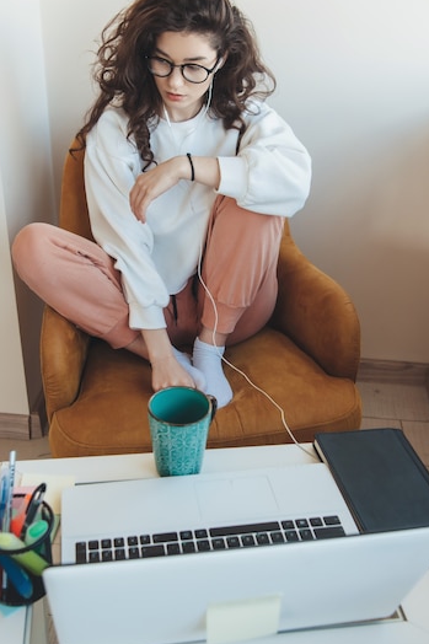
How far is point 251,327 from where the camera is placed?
1443 millimetres

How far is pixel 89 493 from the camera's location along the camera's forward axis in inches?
34.0

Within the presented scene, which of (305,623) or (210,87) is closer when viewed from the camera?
(305,623)

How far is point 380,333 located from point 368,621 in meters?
1.25

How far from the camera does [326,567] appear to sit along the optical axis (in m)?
0.69

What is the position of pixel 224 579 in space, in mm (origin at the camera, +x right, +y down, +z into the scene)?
(10, 273, 677)

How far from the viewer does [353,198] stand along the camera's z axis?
5.77 ft

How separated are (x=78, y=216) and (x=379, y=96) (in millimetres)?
824

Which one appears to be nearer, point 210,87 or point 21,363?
point 210,87

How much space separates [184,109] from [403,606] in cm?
101

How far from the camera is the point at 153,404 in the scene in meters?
0.91

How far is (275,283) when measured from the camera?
143 cm

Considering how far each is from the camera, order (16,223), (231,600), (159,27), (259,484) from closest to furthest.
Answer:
(231,600) → (259,484) → (159,27) → (16,223)

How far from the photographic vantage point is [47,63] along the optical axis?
1609 millimetres

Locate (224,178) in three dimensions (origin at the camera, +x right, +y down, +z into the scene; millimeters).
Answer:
(19, -276, 1217)

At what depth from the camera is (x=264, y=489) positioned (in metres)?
0.87

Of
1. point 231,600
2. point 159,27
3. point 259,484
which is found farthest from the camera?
point 159,27

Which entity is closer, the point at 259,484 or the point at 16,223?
the point at 259,484

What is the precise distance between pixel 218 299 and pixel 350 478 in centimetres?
55

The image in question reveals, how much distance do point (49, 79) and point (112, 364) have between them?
788mm

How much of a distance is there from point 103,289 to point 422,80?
972mm

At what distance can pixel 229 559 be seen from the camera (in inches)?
25.9

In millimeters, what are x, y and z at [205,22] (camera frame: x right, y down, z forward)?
(-16, -557, 1175)
